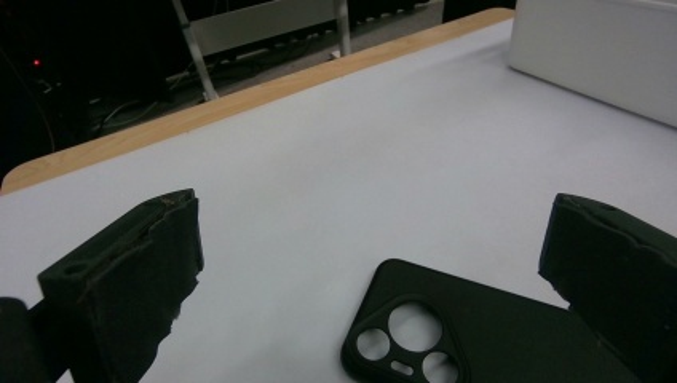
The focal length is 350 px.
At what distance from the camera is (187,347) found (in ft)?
0.672

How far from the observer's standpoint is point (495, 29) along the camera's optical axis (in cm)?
51.2

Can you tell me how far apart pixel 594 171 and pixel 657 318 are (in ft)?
0.877

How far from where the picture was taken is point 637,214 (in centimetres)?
24.5

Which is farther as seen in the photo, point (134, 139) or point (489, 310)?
point (134, 139)

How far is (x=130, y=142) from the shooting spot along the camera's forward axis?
16.01 inches

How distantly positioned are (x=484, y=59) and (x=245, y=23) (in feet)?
4.728

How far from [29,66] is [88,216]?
173.5cm

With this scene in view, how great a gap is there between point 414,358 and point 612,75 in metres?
0.330

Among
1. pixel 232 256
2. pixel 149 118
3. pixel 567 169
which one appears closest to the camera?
pixel 232 256

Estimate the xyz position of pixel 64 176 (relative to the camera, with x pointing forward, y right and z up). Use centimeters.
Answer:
(34.3, -27.4, 1.6)

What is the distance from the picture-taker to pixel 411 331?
7.51 inches

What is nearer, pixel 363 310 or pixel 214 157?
pixel 363 310

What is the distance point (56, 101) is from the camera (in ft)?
4.612

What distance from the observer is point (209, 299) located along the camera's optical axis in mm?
227

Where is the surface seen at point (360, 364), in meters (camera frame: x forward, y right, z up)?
(0.178, 0.011, -0.089)

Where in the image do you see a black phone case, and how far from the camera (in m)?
(471, 335), 0.183 m

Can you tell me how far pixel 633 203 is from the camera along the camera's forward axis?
0.827 feet
